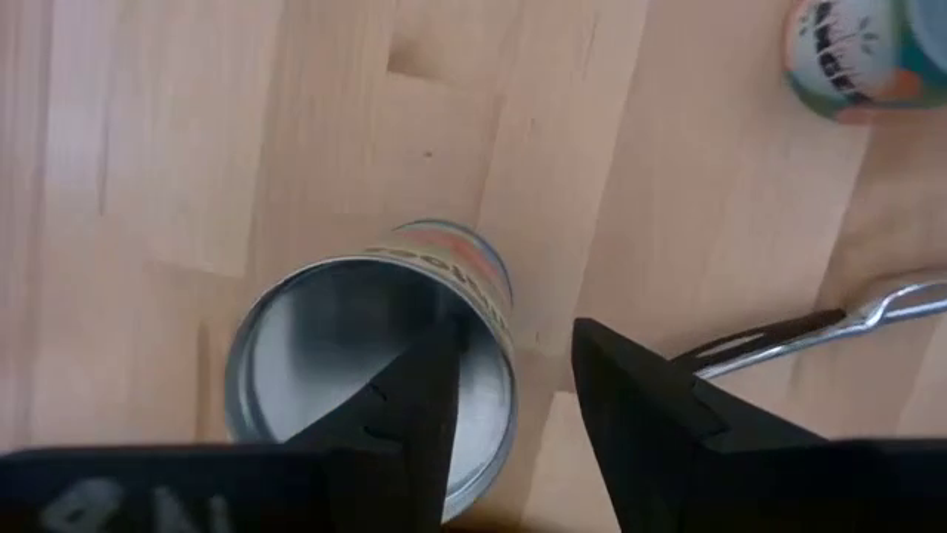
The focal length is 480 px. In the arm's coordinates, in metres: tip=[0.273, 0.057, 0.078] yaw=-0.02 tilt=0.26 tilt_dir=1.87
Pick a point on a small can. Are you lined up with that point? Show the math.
Small can: at (866, 45)
Going straight down, the gripper lands at: (514, 349)
Offset right in the picture ≈ 0.105 m
Offset up in the picture ≈ 0.081 m
Picture right, in the arm's axes = (cos(yaw), sin(yaw)) = (cos(-0.02), sin(-0.02)) = (1.000, -0.020)
Picture up, in the arm's axes = (-sin(yaw), cos(yaw)) = (0.020, 1.000)
Move = offset right · picture right + offset up · picture up = 0.105 · (1.000, -0.020) + 0.081 · (0.020, 1.000) = (0.107, 0.079) m
Goal = tip + move = (0.273, 0.057) + (0.107, 0.079) = (0.380, 0.136) m
Distance to move = √(0.107² + 0.079²) = 0.133 m
Lined up (within 0.02 m)? 0.133 ≥ 0.02, so no
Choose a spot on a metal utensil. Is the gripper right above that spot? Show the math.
Metal utensil: at (906, 296)
Going straight down, the gripper lands at: (514, 349)
Offset right in the picture ≈ 0.153 m
Offset up in the picture ≈ -0.001 m
Picture right, in the arm's axes = (cos(yaw), sin(yaw)) = (cos(-0.02), sin(-0.02)) = (1.000, -0.020)
Picture up, in the arm's axes = (-sin(yaw), cos(yaw)) = (0.020, 1.000)
Move = offset right · picture right + offset up · picture up = 0.153 · (1.000, -0.020) + (-0.001) · (0.020, 1.000) = (0.153, -0.004) m
Goal = tip + move = (0.273, 0.057) + (0.153, -0.004) = (0.426, 0.053) m
Distance to move = √(0.153² + (-0.004)²) = 0.153 m
Lined up (within 0.02 m)? 0.153 ≥ 0.02, so no
